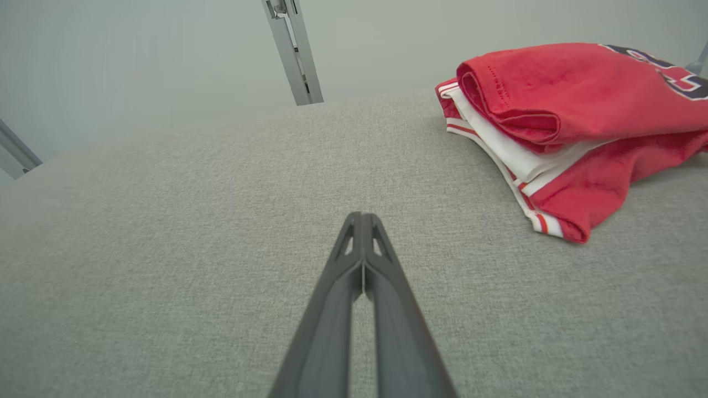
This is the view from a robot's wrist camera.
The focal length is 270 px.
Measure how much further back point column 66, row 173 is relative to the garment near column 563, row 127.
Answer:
I'd say 26.4 cm.
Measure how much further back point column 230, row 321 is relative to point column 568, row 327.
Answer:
I'd say 3.6 cm.
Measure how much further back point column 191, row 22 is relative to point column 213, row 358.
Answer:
I'd say 47.2 cm.
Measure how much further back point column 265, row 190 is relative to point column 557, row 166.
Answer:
I'd say 8.0 cm.
